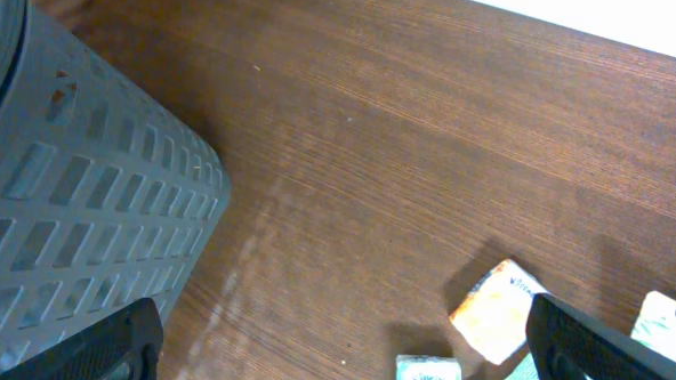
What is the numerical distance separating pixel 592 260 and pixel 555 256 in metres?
0.03

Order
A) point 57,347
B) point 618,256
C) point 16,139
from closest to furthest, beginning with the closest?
1. point 57,347
2. point 16,139
3. point 618,256

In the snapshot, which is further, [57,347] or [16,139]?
[16,139]

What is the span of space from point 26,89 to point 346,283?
0.958 feet

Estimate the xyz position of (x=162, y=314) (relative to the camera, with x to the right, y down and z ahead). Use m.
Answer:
(-0.172, 0.122, 0.368)

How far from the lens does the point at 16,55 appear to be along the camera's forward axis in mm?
127

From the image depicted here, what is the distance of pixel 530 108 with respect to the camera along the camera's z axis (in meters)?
0.36

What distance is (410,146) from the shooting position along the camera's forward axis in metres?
0.38

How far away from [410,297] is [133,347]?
300 mm

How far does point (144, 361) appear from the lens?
0.293ft

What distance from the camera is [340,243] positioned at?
0.38 m

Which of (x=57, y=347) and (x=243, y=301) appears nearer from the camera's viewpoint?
(x=57, y=347)

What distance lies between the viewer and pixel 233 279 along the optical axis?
15.31 inches

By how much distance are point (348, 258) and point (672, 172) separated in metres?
0.31

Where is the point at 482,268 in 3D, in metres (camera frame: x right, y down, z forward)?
(0.136, 0.074, 0.345)

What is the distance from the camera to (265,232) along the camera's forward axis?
1.285 ft

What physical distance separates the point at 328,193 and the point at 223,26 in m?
0.25

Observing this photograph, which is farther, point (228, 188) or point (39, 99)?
point (228, 188)

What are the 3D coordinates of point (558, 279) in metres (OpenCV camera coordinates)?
(0.201, 0.081, 0.331)

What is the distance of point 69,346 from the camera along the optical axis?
2.71 inches

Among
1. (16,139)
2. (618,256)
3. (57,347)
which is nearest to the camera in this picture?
(57,347)

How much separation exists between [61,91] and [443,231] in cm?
30.9

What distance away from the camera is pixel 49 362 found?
0.210ft
